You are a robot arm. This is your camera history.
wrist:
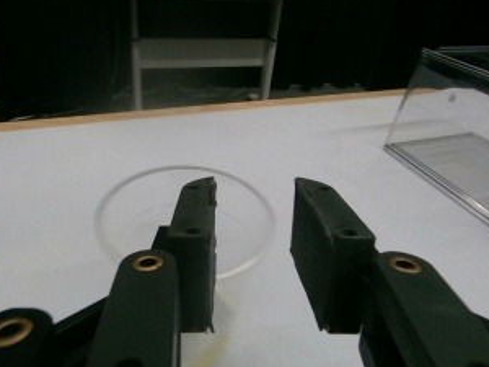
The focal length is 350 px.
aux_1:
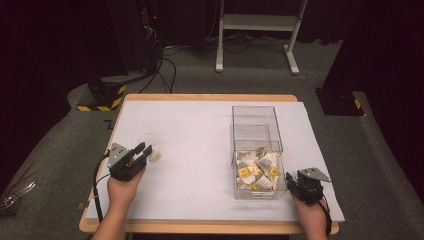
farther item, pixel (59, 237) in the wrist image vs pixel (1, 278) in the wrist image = pixel (59, 237) in the wrist image
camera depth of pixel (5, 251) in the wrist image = 243mm
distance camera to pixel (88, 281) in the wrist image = 248mm
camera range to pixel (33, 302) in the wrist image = 215mm
